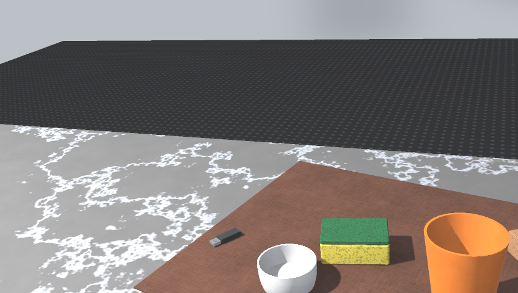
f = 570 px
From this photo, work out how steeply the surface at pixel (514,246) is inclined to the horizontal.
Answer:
Approximately 90°.
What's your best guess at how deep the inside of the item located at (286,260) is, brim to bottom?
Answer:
Approximately 2.6 cm.
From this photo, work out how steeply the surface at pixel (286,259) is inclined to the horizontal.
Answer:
Approximately 81°.
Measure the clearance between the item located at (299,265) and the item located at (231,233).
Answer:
Approximately 9.7 cm.
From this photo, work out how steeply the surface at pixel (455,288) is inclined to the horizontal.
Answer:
Approximately 83°.
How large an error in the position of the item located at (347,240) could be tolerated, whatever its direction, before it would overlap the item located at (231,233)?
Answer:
Approximately 12.1 cm.
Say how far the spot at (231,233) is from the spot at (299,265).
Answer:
Approximately 12.8 cm.
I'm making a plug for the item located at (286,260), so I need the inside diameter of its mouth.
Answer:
Approximately 6.9 cm.
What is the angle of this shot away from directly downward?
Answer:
Approximately 67°.
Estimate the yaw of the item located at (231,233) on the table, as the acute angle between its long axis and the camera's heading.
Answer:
Approximately 57°.
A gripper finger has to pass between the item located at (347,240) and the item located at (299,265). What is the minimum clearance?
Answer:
Approximately 1.9 cm.
